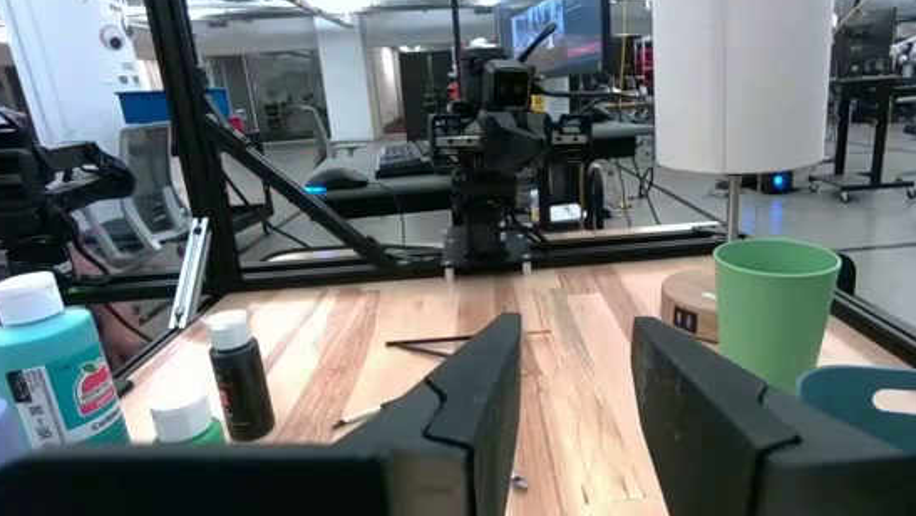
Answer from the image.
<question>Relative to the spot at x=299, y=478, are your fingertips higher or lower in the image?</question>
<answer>Higher</answer>
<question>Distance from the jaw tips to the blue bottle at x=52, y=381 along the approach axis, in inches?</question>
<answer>About 6.4 inches</answer>
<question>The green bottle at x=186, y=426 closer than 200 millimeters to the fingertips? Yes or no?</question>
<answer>No</answer>
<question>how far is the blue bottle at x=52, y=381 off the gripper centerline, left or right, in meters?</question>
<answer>0.280 meters left</answer>
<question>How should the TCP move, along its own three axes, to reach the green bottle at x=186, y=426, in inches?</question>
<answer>7.7 inches left, then 5.5 inches down, then 5.6 inches forward</answer>
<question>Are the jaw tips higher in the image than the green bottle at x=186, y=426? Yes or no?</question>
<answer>Yes</answer>
